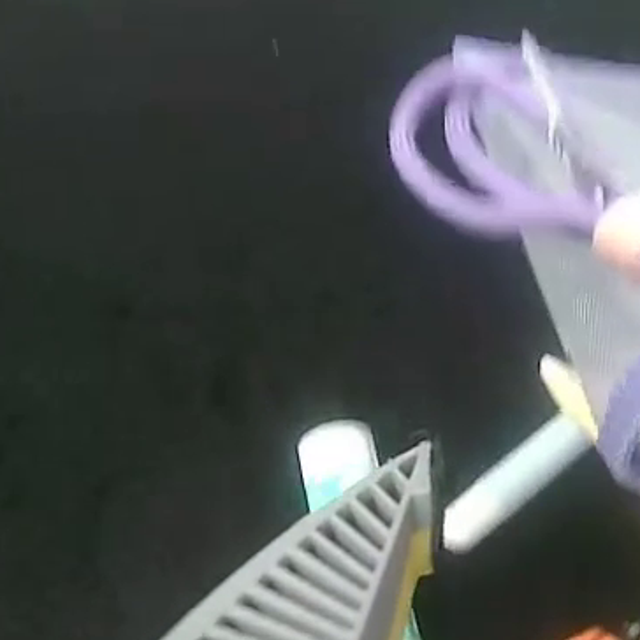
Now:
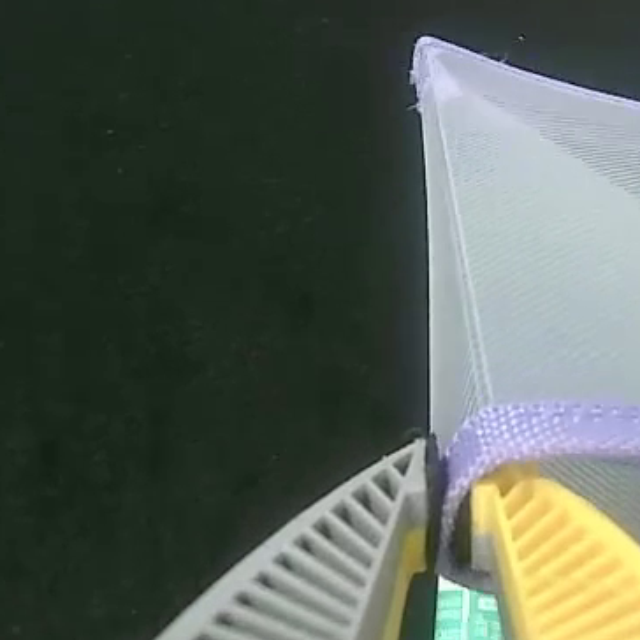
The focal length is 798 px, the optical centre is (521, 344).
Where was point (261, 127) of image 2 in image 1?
[23, 207]
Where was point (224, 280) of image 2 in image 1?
[13, 338]
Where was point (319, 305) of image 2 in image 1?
[111, 328]
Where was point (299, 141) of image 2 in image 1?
[62, 206]
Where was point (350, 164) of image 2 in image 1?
[115, 208]
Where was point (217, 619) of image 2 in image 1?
on the gripper
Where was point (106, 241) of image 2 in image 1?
out of view
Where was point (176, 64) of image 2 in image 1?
out of view
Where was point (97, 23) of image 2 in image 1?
out of view
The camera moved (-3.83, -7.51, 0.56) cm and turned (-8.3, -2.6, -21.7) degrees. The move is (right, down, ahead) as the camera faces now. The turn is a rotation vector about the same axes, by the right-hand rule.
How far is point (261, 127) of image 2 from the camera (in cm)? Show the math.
Match in image 1: (23, 207)
Lens distortion: small
Without the rotation = (23, 207) rotated by (8.3, 2.6, 21.7) degrees = (156, -84)
Disparity in y = -84 - 127 = -211 px
Pixels from centre = -84 - 344 = -428 px
Depth = (focal length · move down - pixels from centre · move ahead) / disparity = (798 · (-7.51) - (-428) · 0.56) / (-211) = (-5992.98 - (-239.68)) / (-211) = -5753.3 / (-211) = 27.3 cm
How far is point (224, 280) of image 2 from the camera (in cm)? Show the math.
Match in image 1: (13, 338)
Lens distortion: small
Without the rotation = (13, 338) rotated by (8.3, 2.6, 21.7) degrees = (108, 44)
Disparity in y = 44 - 280 = -236 px
Pixels from centre = 44 - 344 = -300 px
Depth = (focal length · move down - pixels from centre · move ahead) / disparity = (798 · (-7.51) - (-300) · 0.56) / (-236) = (-5992.98 - (-168)) / (-236) = -5824.98 / (-236) = 24.7 cm
